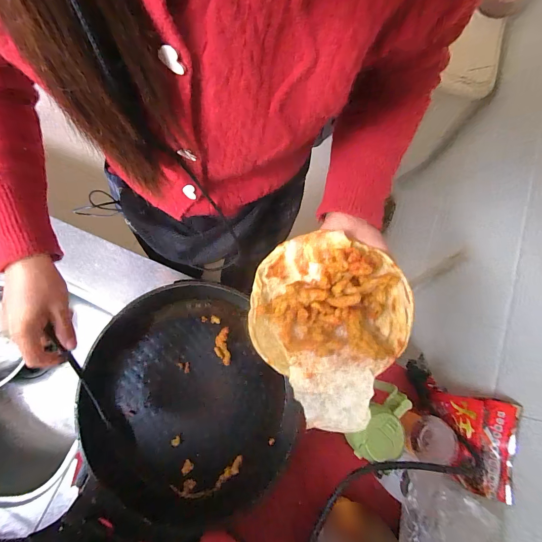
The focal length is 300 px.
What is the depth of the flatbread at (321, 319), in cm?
32.2
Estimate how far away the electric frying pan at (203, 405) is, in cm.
46.0
